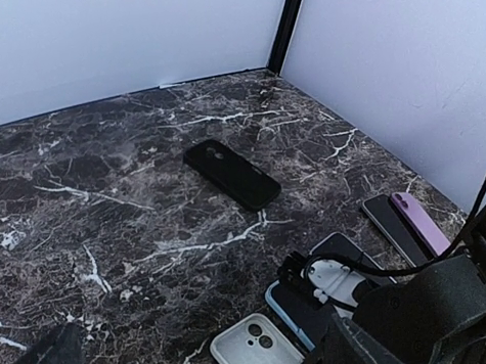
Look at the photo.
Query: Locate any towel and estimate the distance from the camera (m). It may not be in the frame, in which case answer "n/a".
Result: n/a
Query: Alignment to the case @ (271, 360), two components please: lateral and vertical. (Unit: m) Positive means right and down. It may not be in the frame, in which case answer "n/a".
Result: (0.074, 0.232)
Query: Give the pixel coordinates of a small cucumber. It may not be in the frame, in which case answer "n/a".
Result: n/a
